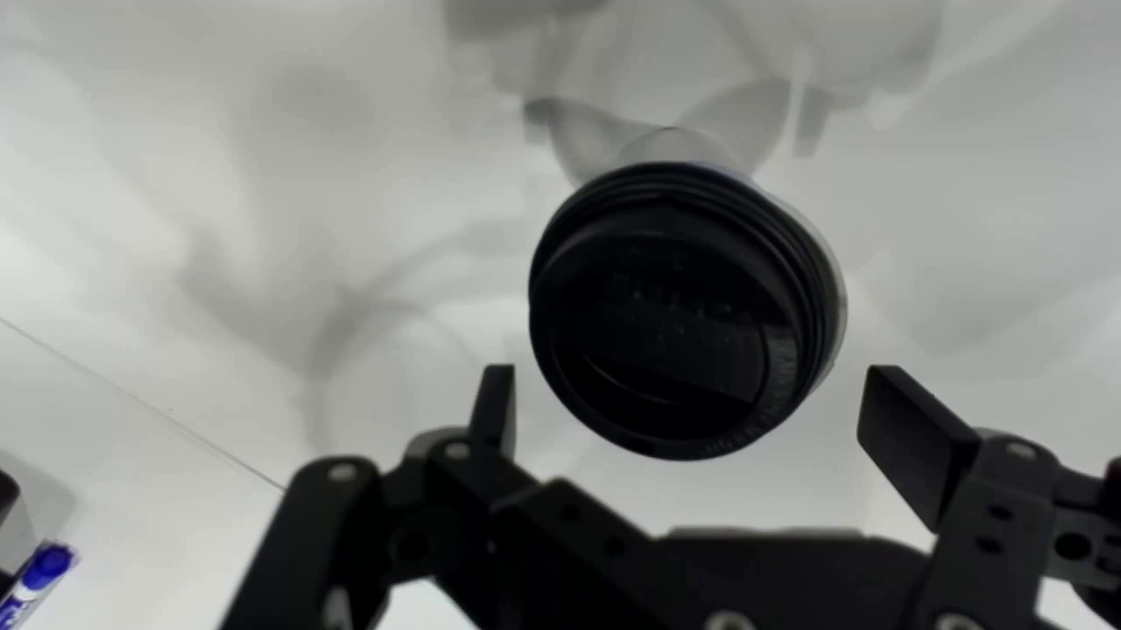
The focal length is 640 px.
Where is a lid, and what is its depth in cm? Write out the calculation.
Pixel: (666, 325)
Edges: (561, 206), (792, 411)
Apparent span = sqrt((792 - 561)^2 + (411 - 206)^2) = 309 px
Physical span: about 7.5 cm
Distance from the camera = focal length * physical span / apparent span = 640 * 7.5 / 309 = 15.5 cm
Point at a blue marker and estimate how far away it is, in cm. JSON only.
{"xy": [39, 572], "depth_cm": 36.1}
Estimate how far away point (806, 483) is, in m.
0.32
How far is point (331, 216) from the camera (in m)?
0.25
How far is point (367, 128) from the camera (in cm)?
23.5
